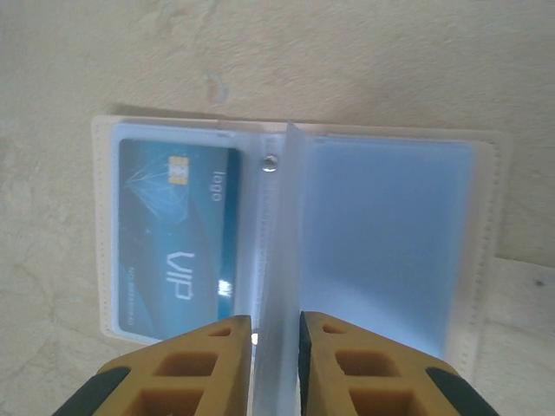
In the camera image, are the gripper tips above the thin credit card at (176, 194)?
No.
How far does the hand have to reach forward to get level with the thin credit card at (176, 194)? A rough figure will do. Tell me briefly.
57 millimeters ahead.
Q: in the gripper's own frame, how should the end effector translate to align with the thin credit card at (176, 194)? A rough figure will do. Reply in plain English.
42 millimeters left and 14 millimeters up to line up with the thin credit card at (176, 194).
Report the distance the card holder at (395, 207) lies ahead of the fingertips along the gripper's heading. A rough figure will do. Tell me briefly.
Roughly 39 millimeters ahead of the tips.
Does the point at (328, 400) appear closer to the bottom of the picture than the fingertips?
Yes.
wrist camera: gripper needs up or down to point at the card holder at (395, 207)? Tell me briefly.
Up, as the camera sees it.
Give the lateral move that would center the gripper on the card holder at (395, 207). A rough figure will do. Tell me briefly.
Around 41 millimeters right.
